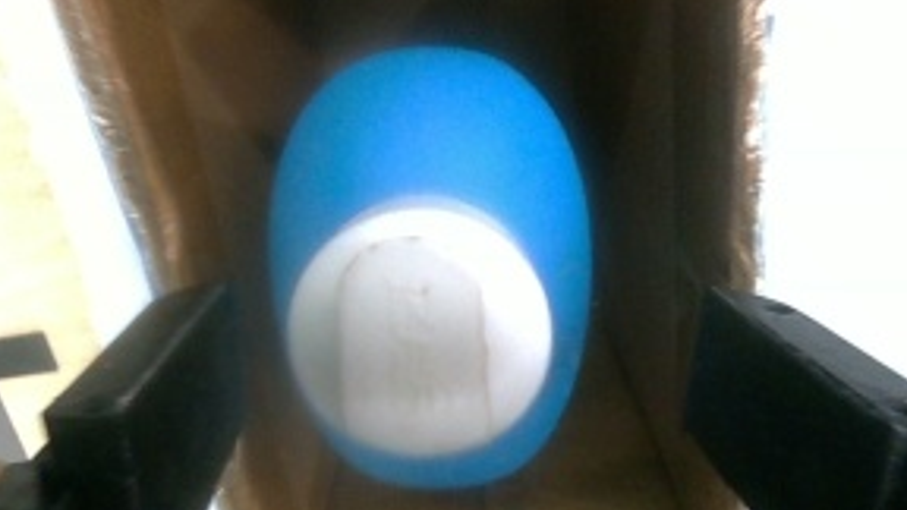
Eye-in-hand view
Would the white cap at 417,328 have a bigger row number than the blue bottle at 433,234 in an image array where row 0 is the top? Yes.
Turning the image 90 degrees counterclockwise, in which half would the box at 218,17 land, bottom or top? Bottom.
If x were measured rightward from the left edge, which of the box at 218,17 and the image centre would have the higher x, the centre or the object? The centre.
